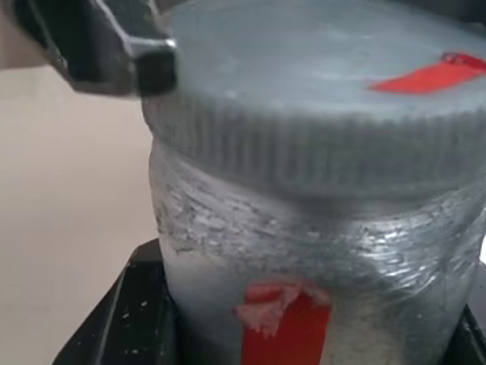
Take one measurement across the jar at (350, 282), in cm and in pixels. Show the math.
Actual size ≈ 3.9 cm
Opposite edges: (158, 223), (460, 316)
Size in the image = √((460 − 158)² + (316 − 223)²) = 316 px
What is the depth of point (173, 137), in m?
0.056
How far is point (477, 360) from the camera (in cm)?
6.4
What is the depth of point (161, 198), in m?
0.063
